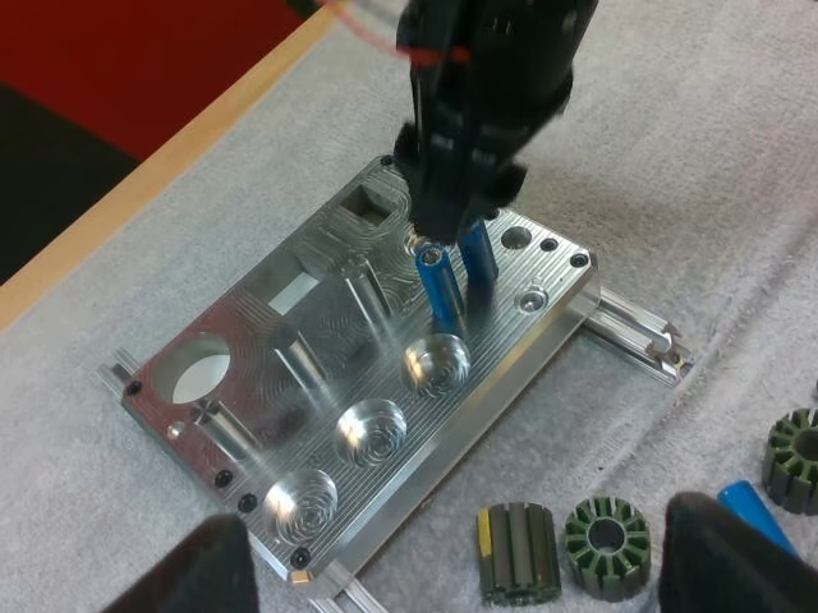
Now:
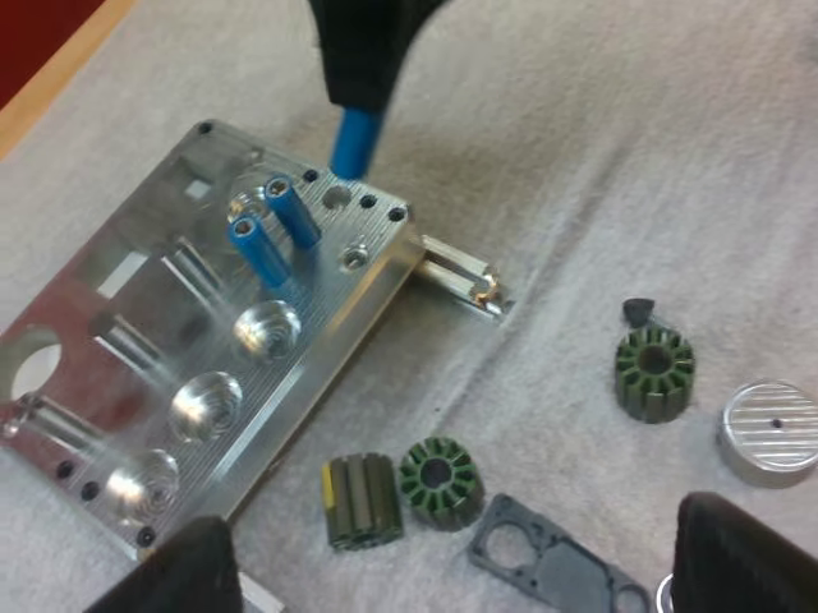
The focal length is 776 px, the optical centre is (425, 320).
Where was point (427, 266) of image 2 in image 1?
[600, 316]
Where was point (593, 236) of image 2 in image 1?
[783, 306]
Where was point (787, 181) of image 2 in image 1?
out of view
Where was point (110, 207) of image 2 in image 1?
[279, 228]
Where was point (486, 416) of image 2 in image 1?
[655, 483]
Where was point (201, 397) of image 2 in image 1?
[363, 423]
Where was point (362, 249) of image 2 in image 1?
[540, 292]
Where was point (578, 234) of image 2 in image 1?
[766, 301]
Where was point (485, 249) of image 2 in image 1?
[661, 306]
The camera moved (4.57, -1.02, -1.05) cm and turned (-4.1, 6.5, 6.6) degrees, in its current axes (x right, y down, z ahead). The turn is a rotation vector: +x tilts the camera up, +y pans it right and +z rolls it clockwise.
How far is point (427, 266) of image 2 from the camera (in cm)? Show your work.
Same point in image 1: (600, 316)
Lens distortion: small
Without the rotation = (600, 316) rotated by (4.1, -6.5, -6.6) degrees = (505, 246)
Disparity in x = 505 - 427 = 78 px
Pixels from centre = 505 - 425 = 80 px
Depth = (focal length * move right - pixels from centre * move ahead) / disparity = (776 * 4.57 - 80 * (-1.05)) / 78 = (3546.32 - (-84)) / 78 = 3630.32 / 78 = 46.5 cm
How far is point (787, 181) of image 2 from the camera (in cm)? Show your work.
Same point in image 1: out of view, so can't triangulate
Depth ≈ 46.6 cm
